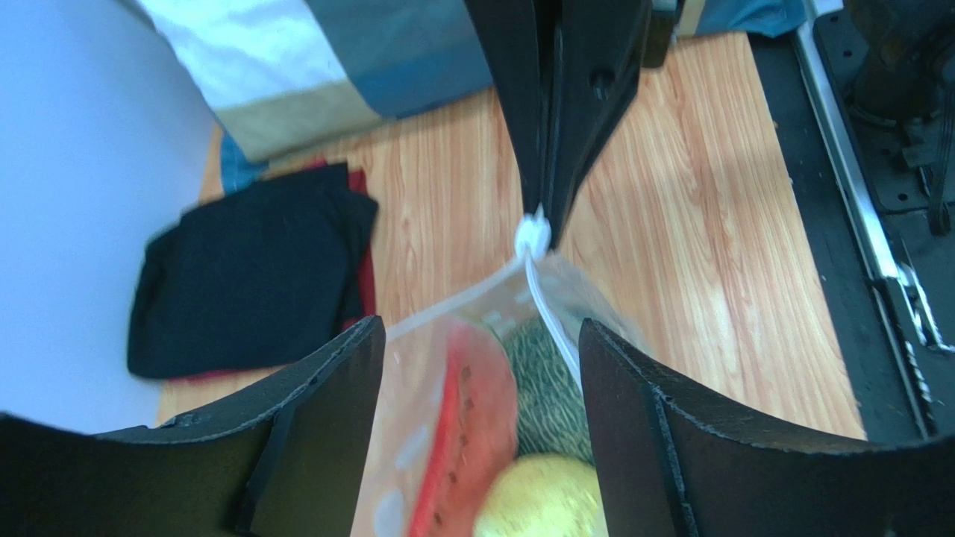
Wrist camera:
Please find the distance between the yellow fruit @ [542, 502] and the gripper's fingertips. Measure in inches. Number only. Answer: 5
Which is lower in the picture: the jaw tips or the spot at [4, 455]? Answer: the spot at [4, 455]
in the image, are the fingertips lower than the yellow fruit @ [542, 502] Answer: no
